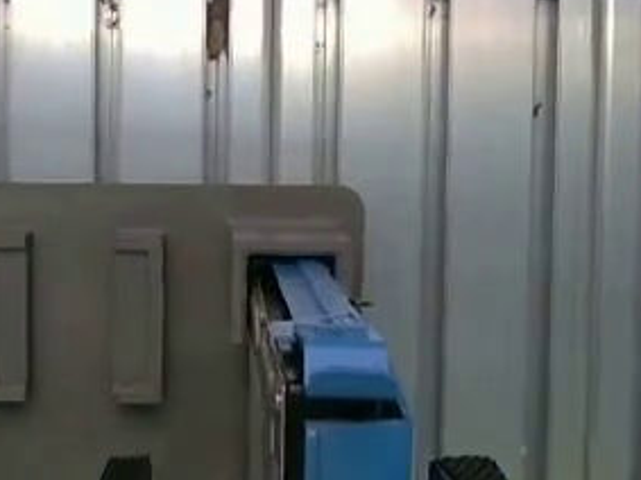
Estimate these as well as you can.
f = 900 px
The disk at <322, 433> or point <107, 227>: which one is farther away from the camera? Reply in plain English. Of the two, the disk at <322, 433> and point <107, 227>, the farther is point <107, 227>.
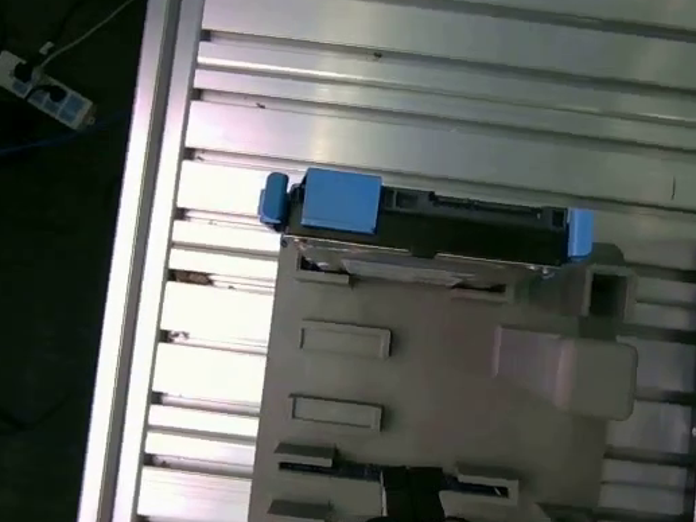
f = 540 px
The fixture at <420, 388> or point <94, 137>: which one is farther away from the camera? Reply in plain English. Of the two, the fixture at <420, 388> and point <94, 137>, the farther is point <94, 137>.
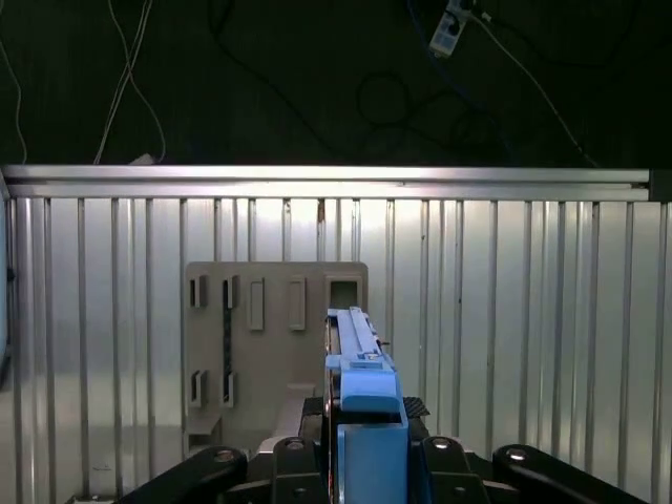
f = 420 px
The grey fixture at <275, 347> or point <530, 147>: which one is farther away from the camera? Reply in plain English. Of the two, the grey fixture at <275, 347> and point <530, 147>, the farther is point <530, 147>.
